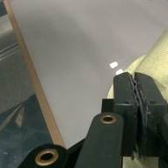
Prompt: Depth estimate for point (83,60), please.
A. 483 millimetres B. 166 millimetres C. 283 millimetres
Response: B

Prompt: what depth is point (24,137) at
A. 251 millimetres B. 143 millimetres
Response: B

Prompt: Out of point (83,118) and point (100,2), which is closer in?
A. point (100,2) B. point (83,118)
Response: B

